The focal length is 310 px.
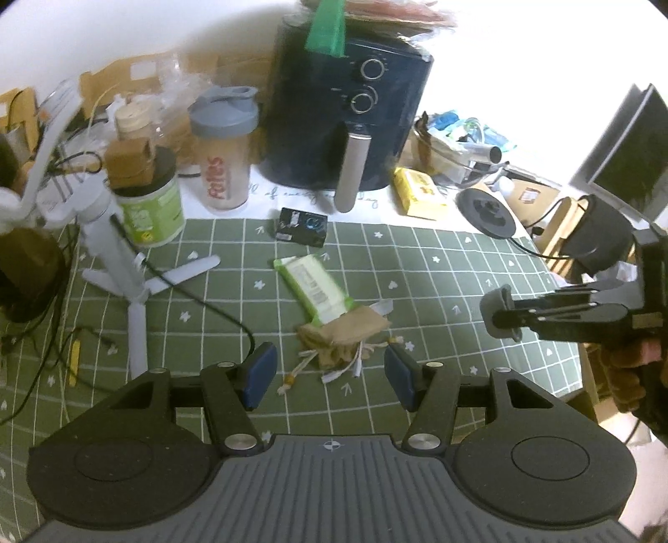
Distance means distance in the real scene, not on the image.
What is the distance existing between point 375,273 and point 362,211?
0.435 feet

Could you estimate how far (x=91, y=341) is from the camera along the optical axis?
0.304 m

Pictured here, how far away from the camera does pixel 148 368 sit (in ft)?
1.010

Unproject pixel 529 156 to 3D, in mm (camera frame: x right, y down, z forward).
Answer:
(721, -447, 899)

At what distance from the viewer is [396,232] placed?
522 mm

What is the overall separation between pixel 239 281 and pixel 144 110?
10.26 inches

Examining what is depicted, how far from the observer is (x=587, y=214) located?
55.1 centimetres

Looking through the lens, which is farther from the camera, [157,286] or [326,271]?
[326,271]

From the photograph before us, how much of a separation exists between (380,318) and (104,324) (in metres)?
0.365

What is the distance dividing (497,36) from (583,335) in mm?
829

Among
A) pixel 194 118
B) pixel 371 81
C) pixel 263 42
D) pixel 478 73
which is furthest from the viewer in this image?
pixel 478 73

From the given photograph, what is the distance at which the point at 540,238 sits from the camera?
0.626 metres

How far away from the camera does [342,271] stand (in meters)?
0.451

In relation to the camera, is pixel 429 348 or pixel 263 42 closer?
pixel 429 348

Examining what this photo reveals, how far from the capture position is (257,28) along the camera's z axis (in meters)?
0.534

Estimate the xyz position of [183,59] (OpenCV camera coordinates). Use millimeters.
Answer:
(-323, -480, 493)

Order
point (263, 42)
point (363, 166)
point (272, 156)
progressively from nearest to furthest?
point (363, 166) < point (272, 156) < point (263, 42)

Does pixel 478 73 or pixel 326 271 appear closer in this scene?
pixel 326 271

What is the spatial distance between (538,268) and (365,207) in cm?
40.5

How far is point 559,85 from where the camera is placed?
644 millimetres

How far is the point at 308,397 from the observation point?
0.338 metres

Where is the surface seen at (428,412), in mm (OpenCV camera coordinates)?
(25, 34, 71)

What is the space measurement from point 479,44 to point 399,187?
0.528m
